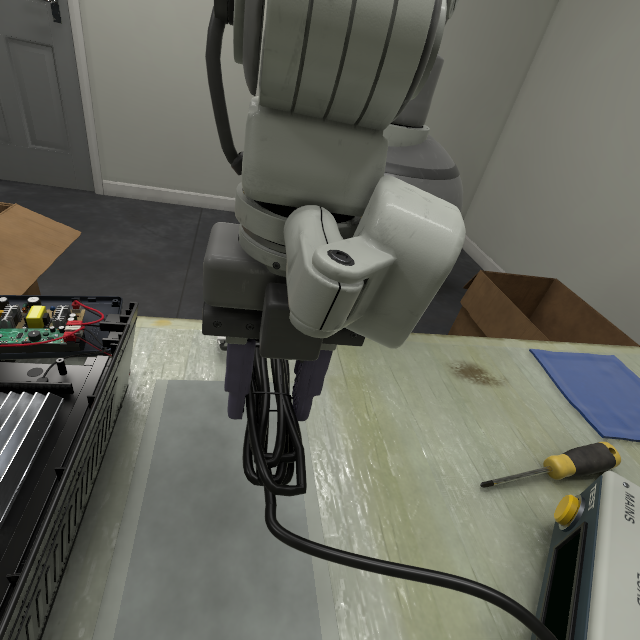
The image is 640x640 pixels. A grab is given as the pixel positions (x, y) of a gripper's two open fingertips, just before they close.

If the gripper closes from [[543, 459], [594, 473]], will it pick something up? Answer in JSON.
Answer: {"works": false, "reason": "too_narrow"}

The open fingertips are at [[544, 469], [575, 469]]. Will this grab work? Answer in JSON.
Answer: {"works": false, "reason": "too_narrow"}

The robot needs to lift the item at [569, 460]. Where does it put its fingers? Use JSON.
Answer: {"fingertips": [[533, 455], [561, 490]]}

